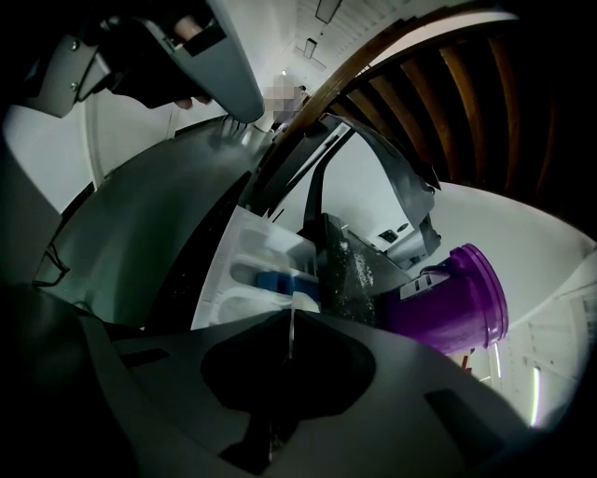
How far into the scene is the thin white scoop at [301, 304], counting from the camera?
About 125 mm

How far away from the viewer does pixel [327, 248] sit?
About 178 mm

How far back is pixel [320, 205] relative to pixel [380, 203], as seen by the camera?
About 100 mm

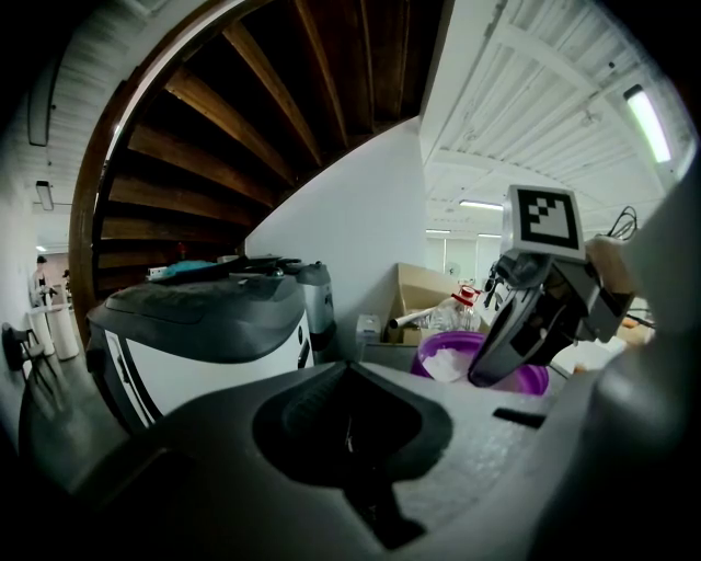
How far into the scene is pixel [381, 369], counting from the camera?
About 93 mm

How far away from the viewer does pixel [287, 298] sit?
About 382 mm

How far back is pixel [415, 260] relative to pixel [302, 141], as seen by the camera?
About 493 mm

